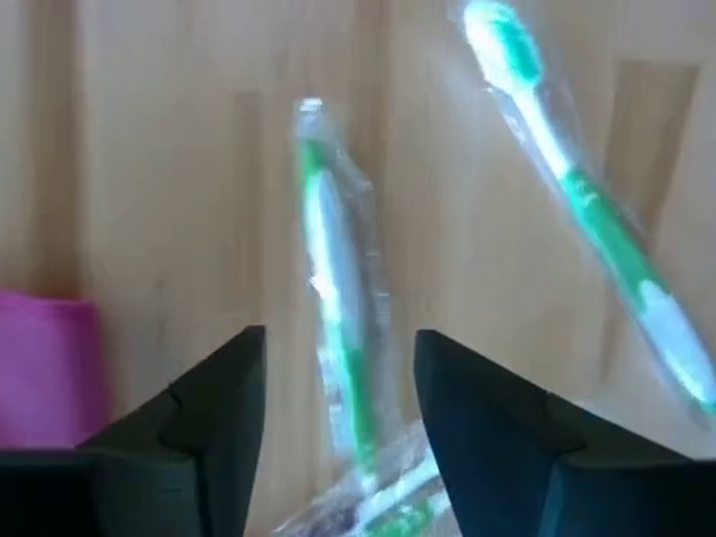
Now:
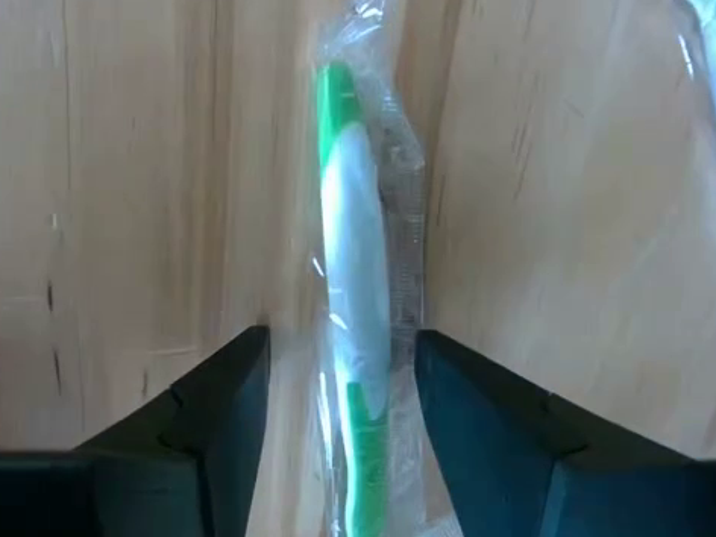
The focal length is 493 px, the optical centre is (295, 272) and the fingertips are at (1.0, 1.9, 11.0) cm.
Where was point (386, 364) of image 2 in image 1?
[363, 320]
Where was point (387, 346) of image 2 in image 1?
[363, 310]
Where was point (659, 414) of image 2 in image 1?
[559, 357]
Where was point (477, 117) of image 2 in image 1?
[400, 162]
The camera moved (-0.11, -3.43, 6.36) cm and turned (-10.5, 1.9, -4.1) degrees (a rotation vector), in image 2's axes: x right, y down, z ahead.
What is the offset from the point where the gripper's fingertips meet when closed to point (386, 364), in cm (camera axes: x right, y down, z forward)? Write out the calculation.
Match in image 1: (363, 320)
Lens distortion: small
Without the rotation = (363, 320) rotated by (10.5, -1.9, 4.1) degrees = (346, 234)
Shift in y = 234 - 364 = -130 px
Pixels from centre = 234 - 272 = -38 px
Depth = (focal length * move down - pixels from centre * move ahead) / shift = (493 * (-3.43) - (-38) * 6.36) / (-130) = (-1690.99 - (-241.68)) / (-130) = -1449.31 / (-130) = 11.1 cm
Right of the camera = (x - centre x) * depth / focal length = (386 - 295) * 11.1 / 493 = 2.0 cm
Down from the camera = (y - centre y) * depth / focal length = (364 - 272) * 11.1 / 493 = 2.1 cm
Offset = (right, down, depth) - fingertips = (2.0, 2.1, 11.1) - (1.0, 1.9, 11.0) = (1.0, 0.2, 0.1) cm
Would closing now pinch that exact spot? yes
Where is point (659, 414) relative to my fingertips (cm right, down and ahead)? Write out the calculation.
Match in image 1: (559, 357)
Lens distortion: small
Without the rotation = (559, 357) rotated by (10.5, -1.9, 4.1) degrees = (531, 283)
Shift in y = 283 - 414 = -131 px
Pixels from centre = 283 - 272 = 11 px
Depth = (focal length * move down - pixels from centre * move ahead) / shift = (493 * (-3.43) - 11 * 6.36) / (-131) = (-1690.99 - 69.96) / (-131) = -1760.95 / (-131) = 13.4 cm
Right of the camera = (x - centre x) * depth / focal length = (659 - 295) * 13.4 / 493 = 9.9 cm
Down from the camera = (y - centre y) * depth / focal length = (414 - 272) * 13.4 / 493 = 3.9 cm
Offset = (right, down, depth) - fingertips = (9.9, 3.9, 13.4) - (1.0, 1.9, 11.0) = (8.9, 2.0, 2.4) cm
Would closing now pinch that exact spot? no
